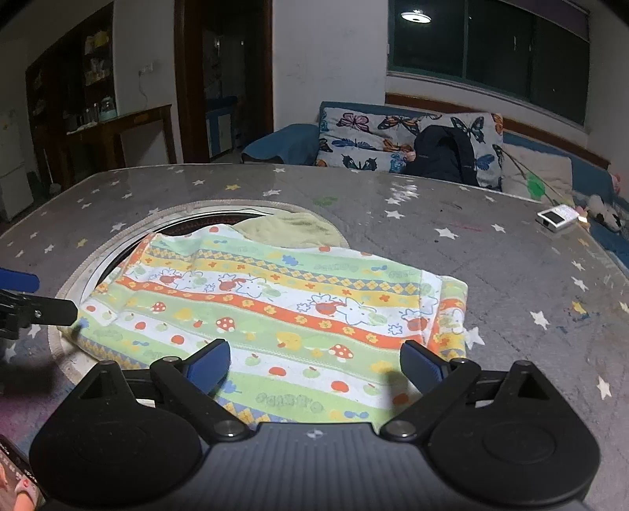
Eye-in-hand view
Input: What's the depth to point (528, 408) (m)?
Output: About 0.05 m
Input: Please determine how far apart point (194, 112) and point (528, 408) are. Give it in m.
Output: About 2.73 m
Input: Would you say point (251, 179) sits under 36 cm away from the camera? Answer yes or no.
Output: No
